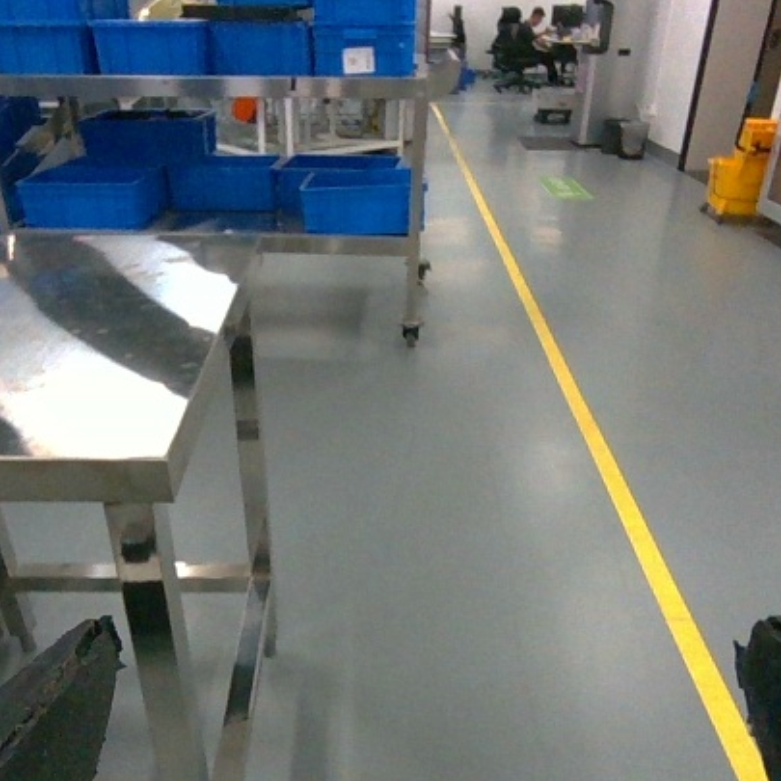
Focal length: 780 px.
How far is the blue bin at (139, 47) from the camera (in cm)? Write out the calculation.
Real span ~ 34.5 cm
Edge pixels: (97, 47), (207, 47)
Apparent span = 207 - 97 = 110 px
Depth = focal length * real span / apparent span = 780 * 34.5 / 110 = 244.6 cm
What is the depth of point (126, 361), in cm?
70.0
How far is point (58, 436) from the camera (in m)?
0.576
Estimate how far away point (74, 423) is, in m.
0.595
